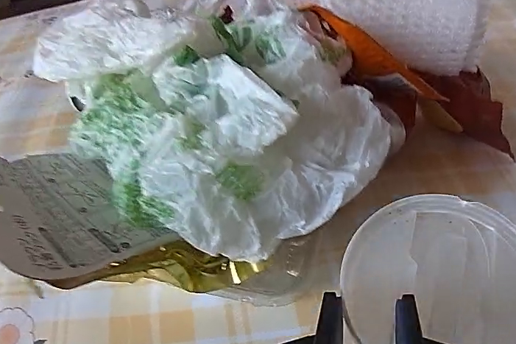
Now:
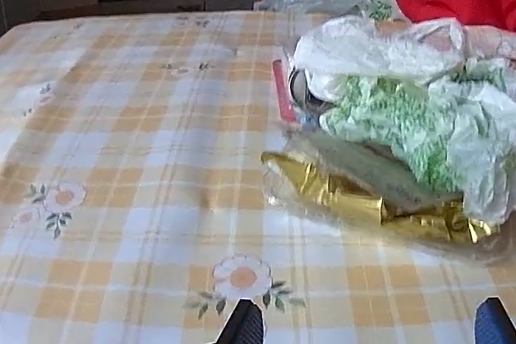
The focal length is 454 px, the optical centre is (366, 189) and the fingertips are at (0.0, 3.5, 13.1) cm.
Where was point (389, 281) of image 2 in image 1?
[156, 334]
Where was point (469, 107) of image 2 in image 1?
[197, 99]
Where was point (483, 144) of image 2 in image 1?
[185, 161]
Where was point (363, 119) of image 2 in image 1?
[82, 135]
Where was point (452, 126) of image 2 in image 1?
[156, 136]
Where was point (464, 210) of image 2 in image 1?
[199, 249]
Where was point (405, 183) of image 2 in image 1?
[113, 223]
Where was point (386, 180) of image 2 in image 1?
[96, 220]
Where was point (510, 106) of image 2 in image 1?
[247, 89]
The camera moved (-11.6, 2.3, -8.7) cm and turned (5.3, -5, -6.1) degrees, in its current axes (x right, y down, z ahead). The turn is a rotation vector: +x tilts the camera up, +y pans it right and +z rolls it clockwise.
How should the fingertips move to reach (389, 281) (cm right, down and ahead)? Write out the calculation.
Same point in image 1: (156, 334)
Lens distortion: too large to triangulate
Depth ≈ 30.0 cm
Right of the camera = (x - centre x) × depth / focal length = (389 - 366) × 30.0 / 454 = 1.5 cm
Down from the camera = (y - centre y) × depth / focal length = (281 - 189) × 30.0 / 454 = 6.1 cm
From the fingertips = (right, down, depth) - fingertips = (1.5, 6.1, 30.0) - (0.0, 3.5, 13.1) = (1.5, 2.6, 16.9) cm
Between the fingers? no
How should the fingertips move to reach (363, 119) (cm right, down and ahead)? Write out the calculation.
Same point in image 1: (82, 135)
Lens distortion: too large to triangulate
Depth ≈ 29.2 cm
Right of the camera = (x - centre x) × depth / focal length = (363 - 366) × 29.2 / 454 = -0.2 cm
Down from the camera = (y - centre y) × depth / focal length = (119 - 189) × 29.2 / 454 = -4.5 cm
From the fingertips = (right, down, depth) - fingertips = (-0.2, -4.5, 29.2) - (0.0, 3.5, 13.1) = (-0.2, -8.0, 16.1) cm
Between the fingers? no
